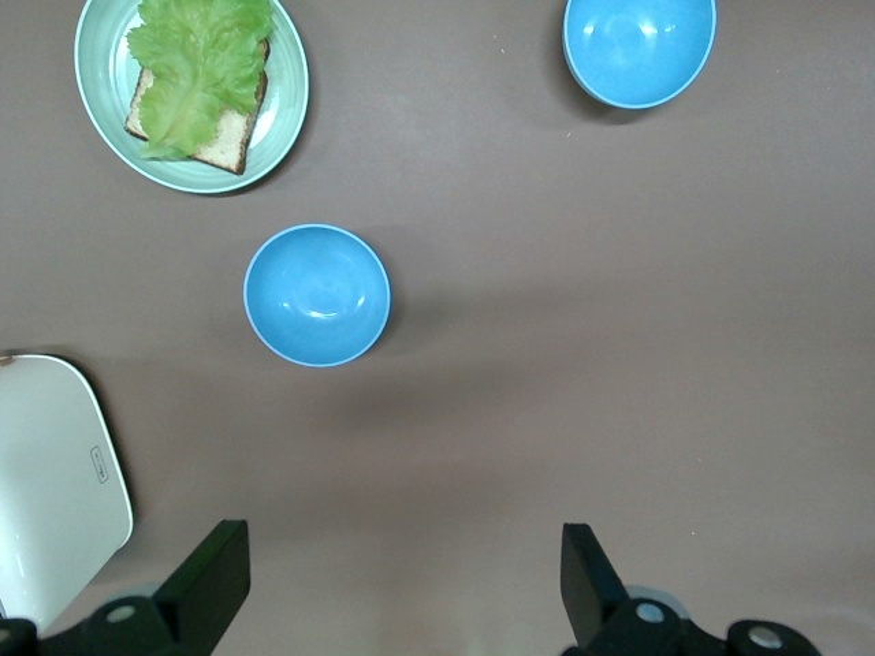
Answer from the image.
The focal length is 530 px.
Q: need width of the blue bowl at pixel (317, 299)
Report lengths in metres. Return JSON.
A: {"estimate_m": 0.133}
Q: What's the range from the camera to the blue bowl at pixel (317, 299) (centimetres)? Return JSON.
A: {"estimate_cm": 52.2}
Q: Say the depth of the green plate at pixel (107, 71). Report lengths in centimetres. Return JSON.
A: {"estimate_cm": 46.5}
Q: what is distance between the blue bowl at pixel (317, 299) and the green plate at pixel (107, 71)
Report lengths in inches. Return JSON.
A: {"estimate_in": 10.6}
